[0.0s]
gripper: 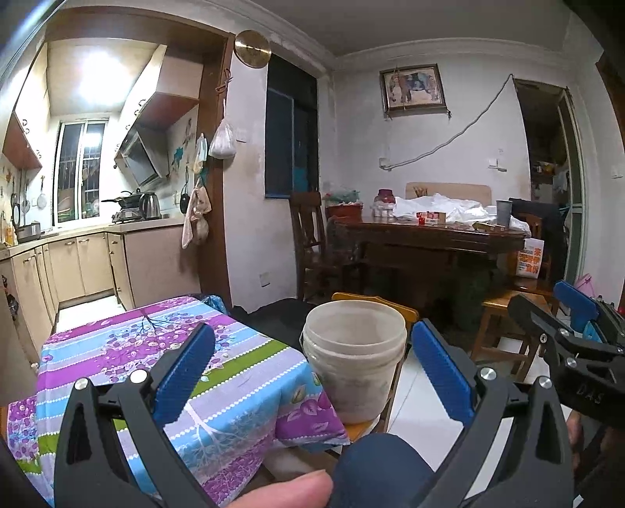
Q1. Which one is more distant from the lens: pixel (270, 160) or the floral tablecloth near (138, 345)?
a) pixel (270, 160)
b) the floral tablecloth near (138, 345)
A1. a

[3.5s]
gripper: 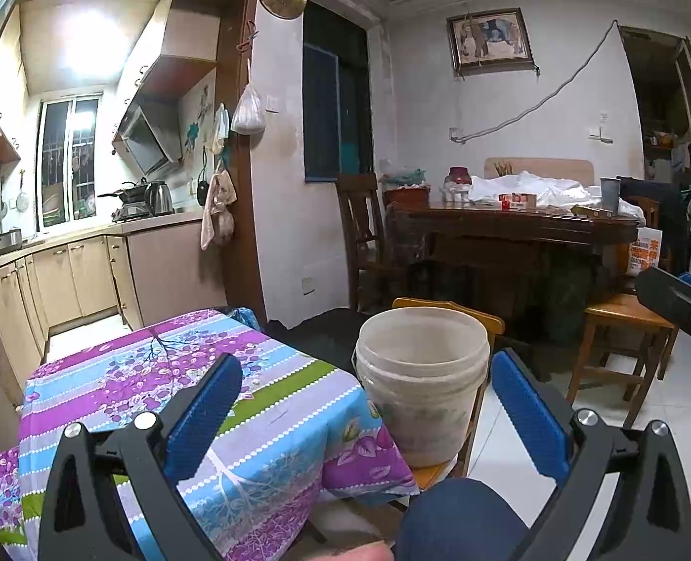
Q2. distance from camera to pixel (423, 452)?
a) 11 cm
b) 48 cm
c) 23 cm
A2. b

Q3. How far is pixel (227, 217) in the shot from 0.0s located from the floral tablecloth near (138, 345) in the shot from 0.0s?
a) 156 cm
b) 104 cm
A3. b

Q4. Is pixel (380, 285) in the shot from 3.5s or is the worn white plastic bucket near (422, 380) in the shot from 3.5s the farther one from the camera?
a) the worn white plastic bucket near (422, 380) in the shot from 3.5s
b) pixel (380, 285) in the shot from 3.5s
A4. b

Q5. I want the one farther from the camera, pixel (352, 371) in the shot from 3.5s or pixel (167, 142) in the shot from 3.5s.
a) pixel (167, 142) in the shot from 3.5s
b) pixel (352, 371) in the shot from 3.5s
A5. a

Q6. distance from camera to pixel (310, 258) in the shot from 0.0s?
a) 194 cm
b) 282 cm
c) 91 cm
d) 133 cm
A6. a

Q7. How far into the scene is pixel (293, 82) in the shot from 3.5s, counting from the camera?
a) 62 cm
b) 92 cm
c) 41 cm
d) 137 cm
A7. d

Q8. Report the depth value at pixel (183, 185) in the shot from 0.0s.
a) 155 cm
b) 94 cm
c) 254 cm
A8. a

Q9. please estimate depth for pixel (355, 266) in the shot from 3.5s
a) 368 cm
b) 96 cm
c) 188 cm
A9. c

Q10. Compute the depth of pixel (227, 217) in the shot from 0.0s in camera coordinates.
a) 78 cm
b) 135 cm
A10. b

